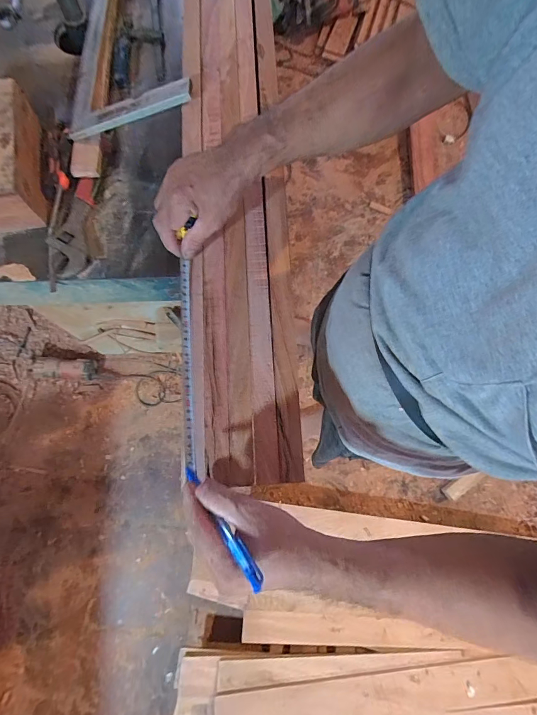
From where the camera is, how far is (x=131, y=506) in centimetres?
121.0

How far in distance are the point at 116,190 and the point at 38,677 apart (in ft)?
4.570

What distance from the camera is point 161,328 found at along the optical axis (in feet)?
2.986

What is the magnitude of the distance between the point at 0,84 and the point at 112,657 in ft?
4.753

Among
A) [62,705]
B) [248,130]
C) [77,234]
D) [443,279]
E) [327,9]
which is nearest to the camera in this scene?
[443,279]

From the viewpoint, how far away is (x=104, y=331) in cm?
103.1

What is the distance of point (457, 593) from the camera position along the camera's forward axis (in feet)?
0.958

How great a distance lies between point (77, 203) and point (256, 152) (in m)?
0.358

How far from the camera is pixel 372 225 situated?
1.574 metres

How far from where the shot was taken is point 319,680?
1.004 m

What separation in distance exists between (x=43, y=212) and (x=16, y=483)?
40.15 inches

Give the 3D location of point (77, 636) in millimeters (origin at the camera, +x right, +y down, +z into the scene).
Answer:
(-592, 863, 1097)

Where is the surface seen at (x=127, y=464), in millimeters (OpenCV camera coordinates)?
(-489, 372, 1229)

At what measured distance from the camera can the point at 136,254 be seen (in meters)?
0.584

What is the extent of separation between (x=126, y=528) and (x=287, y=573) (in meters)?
1.066

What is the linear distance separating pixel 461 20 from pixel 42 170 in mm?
576

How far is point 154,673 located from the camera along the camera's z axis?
3.571 ft

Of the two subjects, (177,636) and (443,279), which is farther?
(177,636)

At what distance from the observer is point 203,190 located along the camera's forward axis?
0.393 m

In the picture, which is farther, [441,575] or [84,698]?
[84,698]

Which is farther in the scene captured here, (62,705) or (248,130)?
(62,705)

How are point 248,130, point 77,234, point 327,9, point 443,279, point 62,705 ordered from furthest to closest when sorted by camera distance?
point 327,9 > point 62,705 > point 77,234 > point 248,130 > point 443,279

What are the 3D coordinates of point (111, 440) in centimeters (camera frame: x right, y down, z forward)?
(-54.9, 28.9, 124.1)
